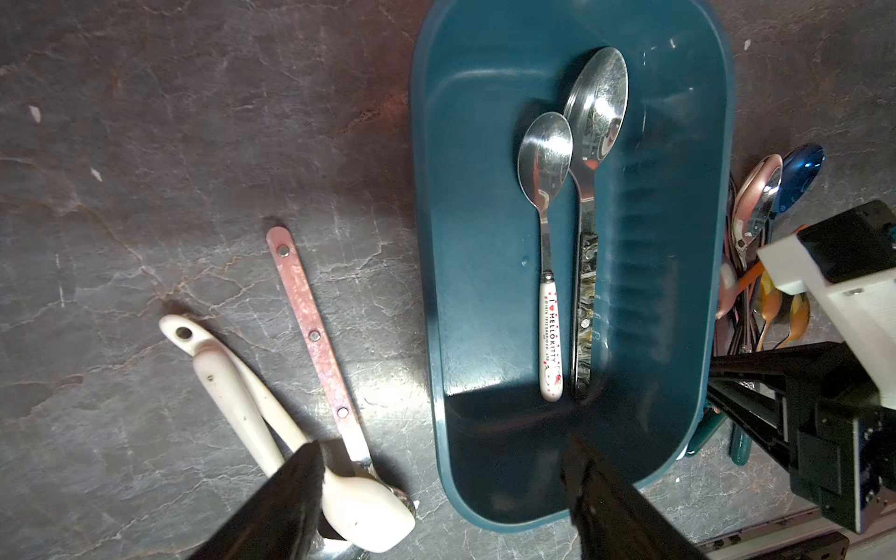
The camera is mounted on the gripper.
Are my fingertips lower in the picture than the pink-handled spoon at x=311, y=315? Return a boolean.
True.
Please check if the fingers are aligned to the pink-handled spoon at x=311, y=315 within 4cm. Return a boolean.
False
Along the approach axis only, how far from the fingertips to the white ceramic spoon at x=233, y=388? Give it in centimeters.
The axial distance from the jaws to the white ceramic spoon at x=233, y=388 is 5.9cm.
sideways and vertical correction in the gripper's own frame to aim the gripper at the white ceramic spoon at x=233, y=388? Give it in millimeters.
To line the gripper up with the white ceramic spoon at x=233, y=388 in its own frame, it should move 109mm left and 33mm down.
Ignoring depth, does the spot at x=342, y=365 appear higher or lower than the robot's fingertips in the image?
In the image, the spot at x=342, y=365 appears higher than the robot's fingertips.
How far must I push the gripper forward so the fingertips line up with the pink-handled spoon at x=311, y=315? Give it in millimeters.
Along the tool axis, the pink-handled spoon at x=311, y=315 sits beyond the tool tip by 82mm.
